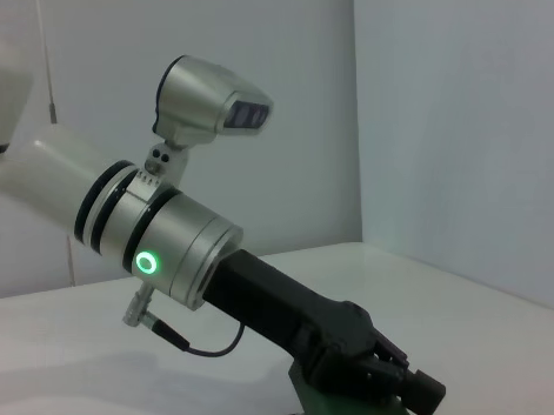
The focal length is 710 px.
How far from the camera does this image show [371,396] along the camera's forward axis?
37.3cm

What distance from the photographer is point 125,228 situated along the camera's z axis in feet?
1.267

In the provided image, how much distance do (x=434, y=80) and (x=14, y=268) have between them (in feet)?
1.525

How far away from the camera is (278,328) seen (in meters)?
0.388

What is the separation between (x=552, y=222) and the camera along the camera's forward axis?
0.599 m

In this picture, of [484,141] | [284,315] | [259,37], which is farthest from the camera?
[259,37]

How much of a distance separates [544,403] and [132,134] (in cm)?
48.7

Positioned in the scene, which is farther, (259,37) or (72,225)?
(259,37)

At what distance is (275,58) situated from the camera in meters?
0.822

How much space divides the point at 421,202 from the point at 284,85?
8.39 inches

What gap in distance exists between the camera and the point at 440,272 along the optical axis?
759 mm

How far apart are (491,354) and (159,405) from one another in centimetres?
25.1

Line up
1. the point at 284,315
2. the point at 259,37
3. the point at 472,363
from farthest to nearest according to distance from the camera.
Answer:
the point at 259,37, the point at 472,363, the point at 284,315

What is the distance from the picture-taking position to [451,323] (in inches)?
24.11

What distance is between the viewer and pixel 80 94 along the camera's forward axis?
725 mm

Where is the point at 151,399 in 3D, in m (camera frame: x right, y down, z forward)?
(-0.088, 0.134, 0.497)

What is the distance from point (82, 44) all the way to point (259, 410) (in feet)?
1.392

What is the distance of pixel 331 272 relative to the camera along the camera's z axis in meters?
0.786

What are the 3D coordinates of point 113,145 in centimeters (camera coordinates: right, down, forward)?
(-17.3, -6.6, 75.4)

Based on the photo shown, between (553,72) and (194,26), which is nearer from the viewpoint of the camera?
(553,72)

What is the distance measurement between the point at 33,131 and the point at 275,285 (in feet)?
1.365

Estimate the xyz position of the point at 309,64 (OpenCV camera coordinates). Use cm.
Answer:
(3.9, -16.9, 84.5)

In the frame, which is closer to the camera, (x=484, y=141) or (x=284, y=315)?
(x=284, y=315)
